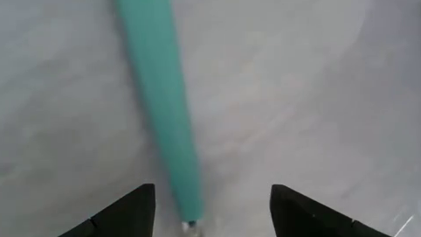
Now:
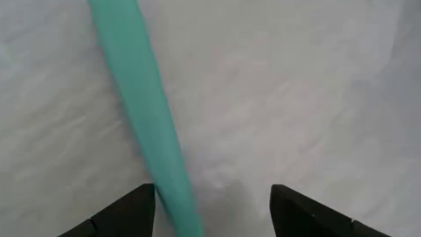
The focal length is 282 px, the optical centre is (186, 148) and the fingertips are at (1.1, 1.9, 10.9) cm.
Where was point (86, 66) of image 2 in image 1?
[98, 24]
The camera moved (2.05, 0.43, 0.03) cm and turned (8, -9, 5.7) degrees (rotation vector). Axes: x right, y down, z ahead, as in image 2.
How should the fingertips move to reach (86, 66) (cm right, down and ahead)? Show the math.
Match in image 1: (98, 24)
Lens distortion: small
With the camera's turn undone = (98, 24) rotated by (-8, 9, -5.7) degrees = (139, 78)
Shift in x = 139 - 86 = 53 px
Pixels from centre = 139 - 186 = -47 px
Depth = (focal length · move right - pixels from centre · move ahead) / shift = (282 · 2.05 - (-47) · 0.03) / 53 = (578.1 - (-1.41)) / 53 = 579.51 / 53 = 10.9 cm
Right of the camera = (x - centre x) · depth / focal length = (86 - 186) · 10.9 / 282 = -3.9 cm
Down from the camera = (y - centre y) · depth / focal length = (66 - 148) · 10.9 / 282 = -3.2 cm
From the fingertips = (right, down, depth) - fingertips = (-3.9, -3.2, 10.9) - (1.1, 1.9, 10.9) = (-5.0, -5.1, 0.0) cm
Between the fingers? no
